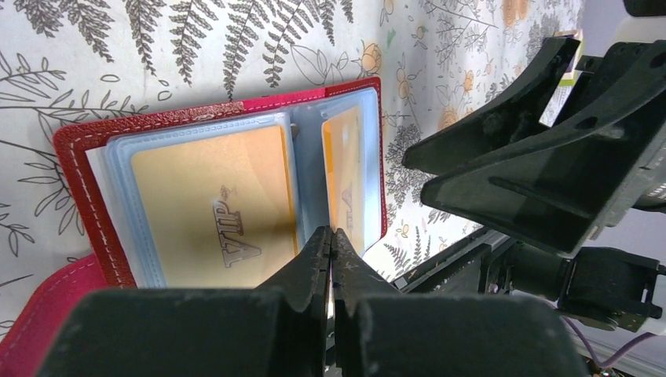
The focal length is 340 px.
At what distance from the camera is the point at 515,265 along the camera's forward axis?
44.1cm

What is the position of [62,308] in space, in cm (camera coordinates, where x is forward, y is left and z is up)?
(10.2, 8.3, -3.6)

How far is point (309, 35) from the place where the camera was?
0.161 metres

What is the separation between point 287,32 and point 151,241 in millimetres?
105

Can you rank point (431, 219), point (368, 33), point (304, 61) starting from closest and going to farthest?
point (304, 61) → point (368, 33) → point (431, 219)

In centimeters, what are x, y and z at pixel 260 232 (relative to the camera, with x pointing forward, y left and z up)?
(13.8, 3.0, -1.7)

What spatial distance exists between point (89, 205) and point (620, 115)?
7.81 inches

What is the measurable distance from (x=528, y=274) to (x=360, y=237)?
34.6 centimetres

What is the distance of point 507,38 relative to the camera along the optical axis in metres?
0.347

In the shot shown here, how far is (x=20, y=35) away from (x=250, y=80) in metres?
0.072

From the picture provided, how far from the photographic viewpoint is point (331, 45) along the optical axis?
173mm

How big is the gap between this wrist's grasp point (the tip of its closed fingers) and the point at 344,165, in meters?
0.034

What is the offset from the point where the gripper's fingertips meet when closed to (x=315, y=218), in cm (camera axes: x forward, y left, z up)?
(0.9, 0.7, 0.6)

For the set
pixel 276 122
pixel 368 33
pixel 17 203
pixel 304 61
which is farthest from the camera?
pixel 368 33

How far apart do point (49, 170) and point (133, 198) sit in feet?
0.078

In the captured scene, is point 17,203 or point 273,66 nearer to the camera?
point 17,203

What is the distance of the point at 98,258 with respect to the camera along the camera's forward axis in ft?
0.348

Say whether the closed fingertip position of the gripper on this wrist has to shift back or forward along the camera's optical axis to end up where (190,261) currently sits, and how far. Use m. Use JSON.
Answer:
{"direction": "back", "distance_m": 0.027}

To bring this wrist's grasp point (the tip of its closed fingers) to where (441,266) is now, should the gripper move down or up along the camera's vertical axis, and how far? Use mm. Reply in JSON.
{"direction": "down", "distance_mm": 55}

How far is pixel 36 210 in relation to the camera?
0.099 m

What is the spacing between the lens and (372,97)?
182 mm

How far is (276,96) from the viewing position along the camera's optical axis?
14.2 centimetres

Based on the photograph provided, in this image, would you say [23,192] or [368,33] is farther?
[368,33]

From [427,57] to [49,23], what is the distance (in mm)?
213

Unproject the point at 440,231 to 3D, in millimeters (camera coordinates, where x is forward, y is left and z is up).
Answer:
(306, -96, -36)

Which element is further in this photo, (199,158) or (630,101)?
(630,101)

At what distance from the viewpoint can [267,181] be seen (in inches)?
5.32
